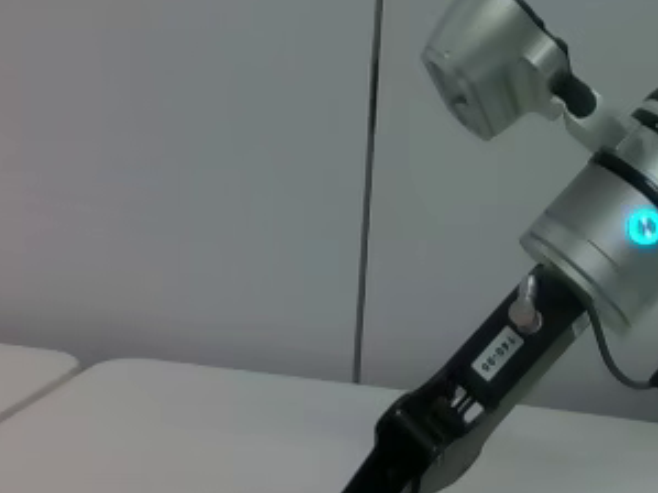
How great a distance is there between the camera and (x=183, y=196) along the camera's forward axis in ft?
2.742

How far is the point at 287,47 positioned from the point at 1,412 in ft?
0.853

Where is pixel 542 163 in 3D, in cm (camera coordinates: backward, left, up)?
(-77.6, -12.5, 4.8)

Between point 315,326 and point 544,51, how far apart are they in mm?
353

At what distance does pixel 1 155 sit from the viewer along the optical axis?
2.817 ft

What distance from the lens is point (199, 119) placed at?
822 millimetres

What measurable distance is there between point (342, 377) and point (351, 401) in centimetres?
4.7

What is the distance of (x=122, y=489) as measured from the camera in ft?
2.147

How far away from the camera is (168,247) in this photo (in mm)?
846

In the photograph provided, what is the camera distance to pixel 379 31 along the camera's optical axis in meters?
0.782

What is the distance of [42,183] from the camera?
0.856m

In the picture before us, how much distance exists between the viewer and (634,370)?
78.8 cm

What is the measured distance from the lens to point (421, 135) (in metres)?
0.790

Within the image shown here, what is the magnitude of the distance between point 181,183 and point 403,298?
154 mm

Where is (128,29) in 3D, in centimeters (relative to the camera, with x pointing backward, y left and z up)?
(-81.9, 12.1, 13.2)

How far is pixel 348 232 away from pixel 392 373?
91 millimetres

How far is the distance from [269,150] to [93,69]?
0.120 metres

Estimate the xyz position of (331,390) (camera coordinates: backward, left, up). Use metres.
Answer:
(-0.807, -0.002, -0.085)
